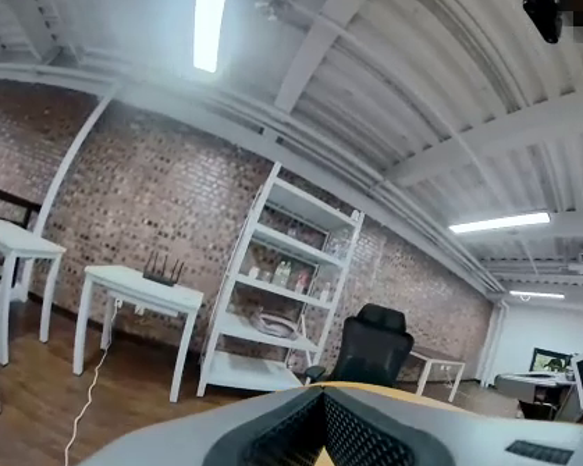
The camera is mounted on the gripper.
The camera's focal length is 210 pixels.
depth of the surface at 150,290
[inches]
49.7
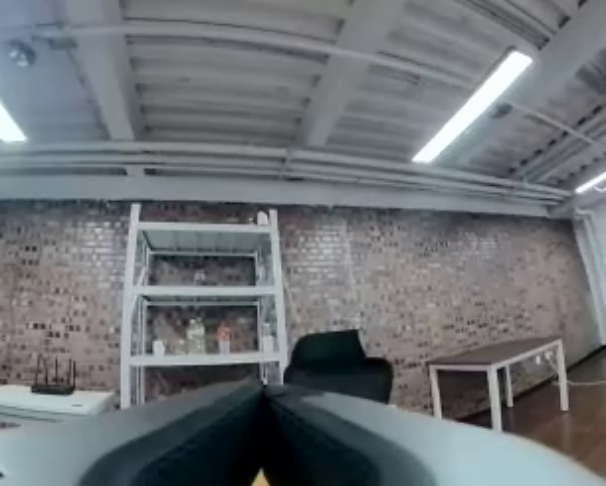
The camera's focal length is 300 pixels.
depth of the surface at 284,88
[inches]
86.1
